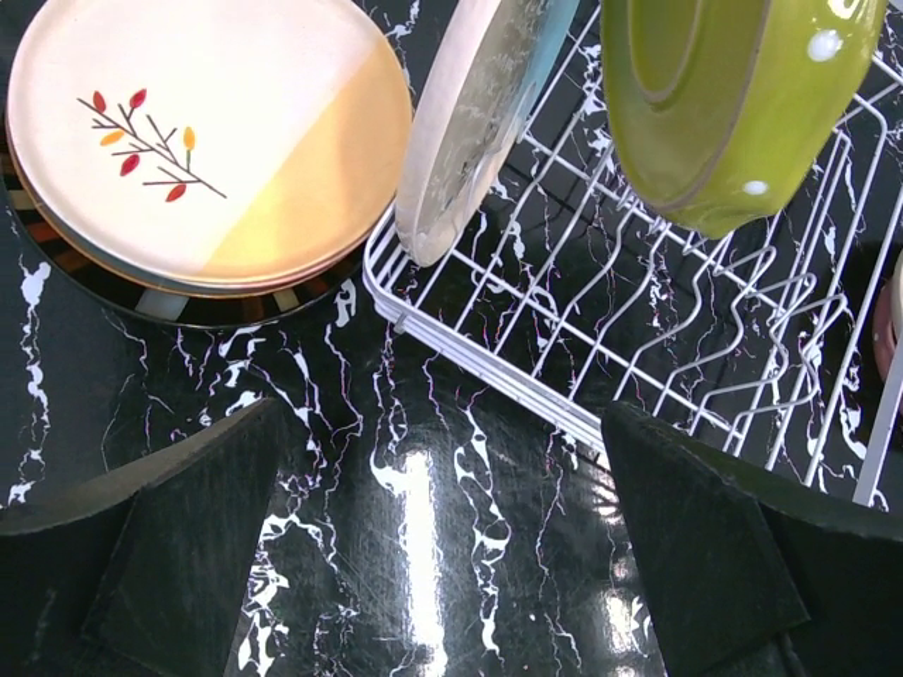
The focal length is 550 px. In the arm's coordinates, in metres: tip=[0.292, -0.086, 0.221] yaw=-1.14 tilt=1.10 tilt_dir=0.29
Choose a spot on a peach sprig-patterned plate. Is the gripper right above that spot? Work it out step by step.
Peach sprig-patterned plate: pixel (212, 144)
Spot straight below the gripper: (360, 442)
Gap right in the image: about -0.095 m
Gap up in the image: about 0.157 m
Image right, in the arm's axes = (cos(yaw), sin(yaw)) = (cos(-1.14), sin(-1.14)) = (0.418, -0.909)
Image up, in the arm's axes = (-sin(yaw), cos(yaw)) = (0.909, 0.418)
Move = gap right * image right + gap up * image up = -0.095 * (0.418, -0.909) + 0.157 * (0.909, 0.418) = (0.103, 0.152) m
New position = tip + move = (0.292, -0.086) + (0.103, 0.152) = (0.395, 0.066) m
Length of the move = sqrt(0.103^2 + 0.152^2) = 0.184 m
Lined up (within 0.02 m)? 0.184 >= 0.02, so no
